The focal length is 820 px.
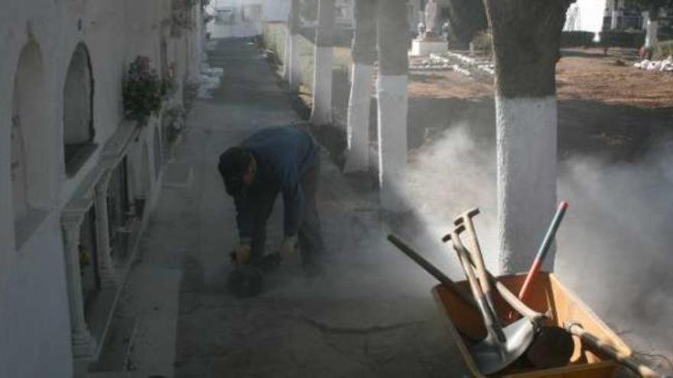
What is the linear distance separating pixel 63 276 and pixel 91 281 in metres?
1.55

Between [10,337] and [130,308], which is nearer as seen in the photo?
[10,337]

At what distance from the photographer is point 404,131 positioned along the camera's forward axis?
10.1 metres

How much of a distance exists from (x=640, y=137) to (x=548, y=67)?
10.4m

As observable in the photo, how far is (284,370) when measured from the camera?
20.0 feet

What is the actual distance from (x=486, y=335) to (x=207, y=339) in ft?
8.07

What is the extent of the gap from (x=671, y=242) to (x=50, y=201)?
6.39 meters

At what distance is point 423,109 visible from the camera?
64.4ft

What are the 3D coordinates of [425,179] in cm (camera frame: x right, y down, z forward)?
(134, -15, 1234)

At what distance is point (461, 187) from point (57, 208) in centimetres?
740

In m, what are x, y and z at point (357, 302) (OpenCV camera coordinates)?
(0.19, 1.01, 7.32)

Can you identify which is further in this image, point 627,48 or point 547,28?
point 627,48

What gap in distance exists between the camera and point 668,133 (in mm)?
15695

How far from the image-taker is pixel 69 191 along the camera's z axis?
5617 mm

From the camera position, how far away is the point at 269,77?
28.7 meters

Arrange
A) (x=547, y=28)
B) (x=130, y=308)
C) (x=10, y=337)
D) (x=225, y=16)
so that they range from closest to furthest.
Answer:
(x=10, y=337) → (x=547, y=28) → (x=130, y=308) → (x=225, y=16)

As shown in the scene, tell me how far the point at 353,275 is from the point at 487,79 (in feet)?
64.4

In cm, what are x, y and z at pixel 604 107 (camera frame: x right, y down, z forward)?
(653, -199, 2006)

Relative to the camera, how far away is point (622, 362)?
13.5 feet

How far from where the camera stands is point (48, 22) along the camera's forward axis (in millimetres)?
4750

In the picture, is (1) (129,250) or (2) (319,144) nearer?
(1) (129,250)

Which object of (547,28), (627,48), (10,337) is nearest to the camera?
(10,337)

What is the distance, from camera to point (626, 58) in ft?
111
